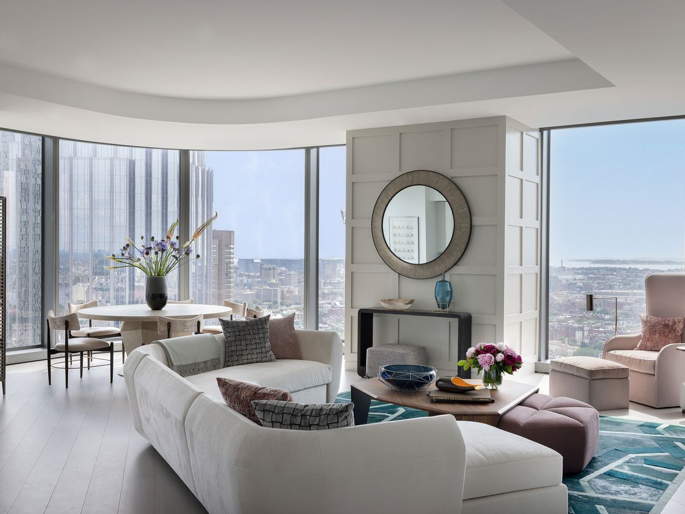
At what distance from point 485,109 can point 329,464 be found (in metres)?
4.28

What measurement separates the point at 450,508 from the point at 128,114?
16.5 feet

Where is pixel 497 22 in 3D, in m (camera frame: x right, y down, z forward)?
(1.07, -1.62, 4.13)

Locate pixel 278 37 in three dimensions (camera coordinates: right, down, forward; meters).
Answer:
(-0.48, -1.64, 4.46)

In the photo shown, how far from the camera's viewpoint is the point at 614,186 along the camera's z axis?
6.17 metres

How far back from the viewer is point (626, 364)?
5.17 m

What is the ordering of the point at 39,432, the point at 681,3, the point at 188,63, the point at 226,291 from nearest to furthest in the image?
the point at 681,3 < the point at 39,432 < the point at 188,63 < the point at 226,291

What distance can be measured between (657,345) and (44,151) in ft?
22.1

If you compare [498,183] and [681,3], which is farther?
[498,183]

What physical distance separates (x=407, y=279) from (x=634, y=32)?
3326 millimetres

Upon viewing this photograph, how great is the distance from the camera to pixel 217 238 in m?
7.86

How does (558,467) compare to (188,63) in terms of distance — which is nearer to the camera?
(558,467)

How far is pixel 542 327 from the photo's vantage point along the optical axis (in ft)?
21.4

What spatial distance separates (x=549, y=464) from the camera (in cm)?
270

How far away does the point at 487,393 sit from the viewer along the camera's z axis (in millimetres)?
3776

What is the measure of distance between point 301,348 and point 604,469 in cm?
237

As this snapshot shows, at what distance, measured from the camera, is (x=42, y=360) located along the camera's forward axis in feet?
22.1

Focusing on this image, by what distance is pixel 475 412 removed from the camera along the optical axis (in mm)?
3407

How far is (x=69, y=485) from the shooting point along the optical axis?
322 centimetres

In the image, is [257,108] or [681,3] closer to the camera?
[681,3]

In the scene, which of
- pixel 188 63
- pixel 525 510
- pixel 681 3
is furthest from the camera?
pixel 188 63

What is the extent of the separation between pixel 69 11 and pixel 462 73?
323 centimetres

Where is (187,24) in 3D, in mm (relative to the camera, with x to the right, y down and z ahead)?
(-1099, -1650, 4225)
